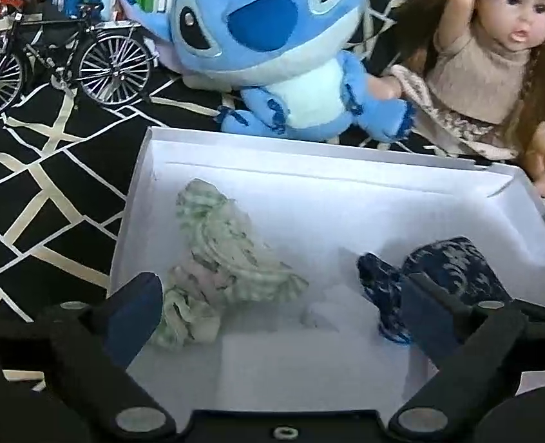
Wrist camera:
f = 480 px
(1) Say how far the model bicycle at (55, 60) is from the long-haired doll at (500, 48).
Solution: around 387 mm
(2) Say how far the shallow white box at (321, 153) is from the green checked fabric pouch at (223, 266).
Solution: around 155 mm
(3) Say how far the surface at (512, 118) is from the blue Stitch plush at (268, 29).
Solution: around 257 mm
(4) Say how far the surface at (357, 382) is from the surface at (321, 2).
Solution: around 241 mm
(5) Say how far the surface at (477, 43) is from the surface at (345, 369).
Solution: around 309 mm
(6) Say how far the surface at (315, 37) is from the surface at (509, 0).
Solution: around 179 mm
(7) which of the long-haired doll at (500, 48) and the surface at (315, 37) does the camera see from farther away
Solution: the long-haired doll at (500, 48)
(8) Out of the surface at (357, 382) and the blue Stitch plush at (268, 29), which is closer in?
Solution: the surface at (357, 382)
